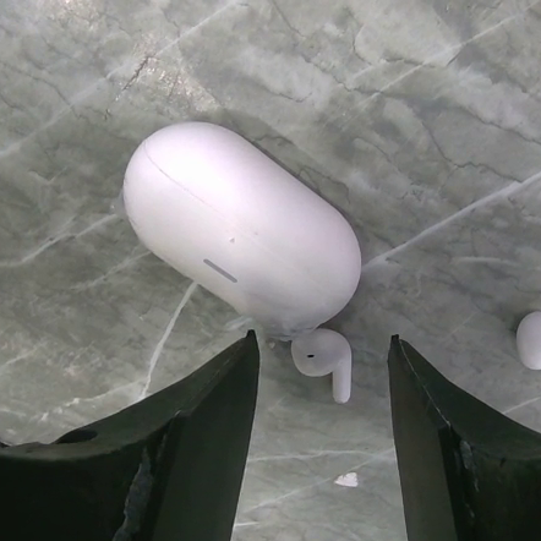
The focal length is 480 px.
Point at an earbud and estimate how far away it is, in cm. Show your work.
Location: (320, 351)
Endpoints: (315, 376), (346, 340)
Size in pixels = sqrt((346 - 315)^2 + (376 - 340)^2) = 48 px
True size ≈ 1.5 cm
Depth = focal length * true size / size in pixels = 480 * 1.5 / 48 = 15.0 cm
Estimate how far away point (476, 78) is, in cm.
12.3
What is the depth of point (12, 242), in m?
0.149
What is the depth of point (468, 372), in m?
0.165
